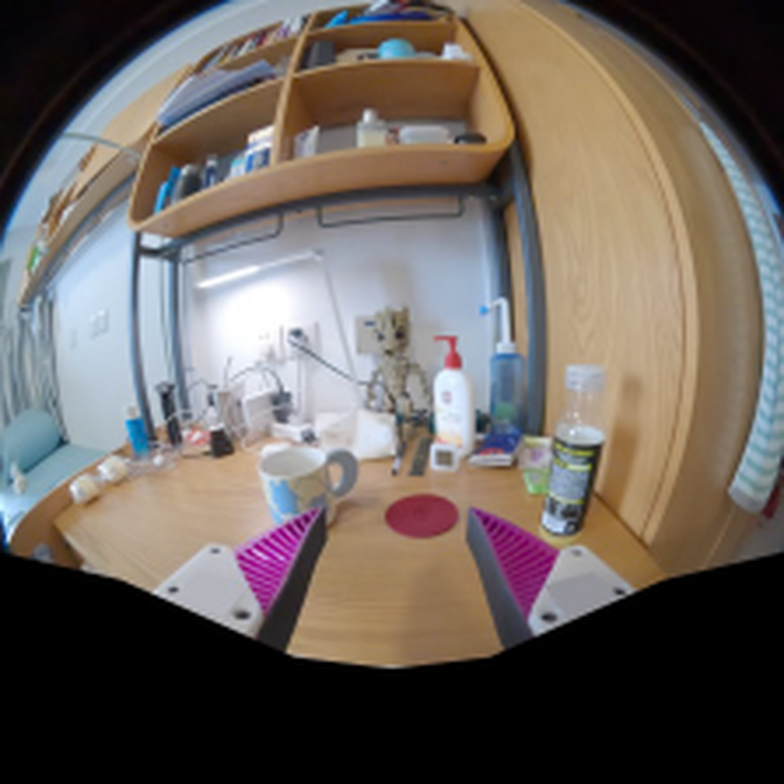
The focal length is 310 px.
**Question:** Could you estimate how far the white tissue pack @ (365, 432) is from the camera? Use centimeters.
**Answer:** 52.0 cm.

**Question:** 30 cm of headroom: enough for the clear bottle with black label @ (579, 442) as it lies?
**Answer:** Yes.

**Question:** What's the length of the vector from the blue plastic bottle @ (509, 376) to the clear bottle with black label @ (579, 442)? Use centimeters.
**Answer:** 29.4 cm.

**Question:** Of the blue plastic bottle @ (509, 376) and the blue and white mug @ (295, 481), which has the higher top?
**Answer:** The blue plastic bottle.

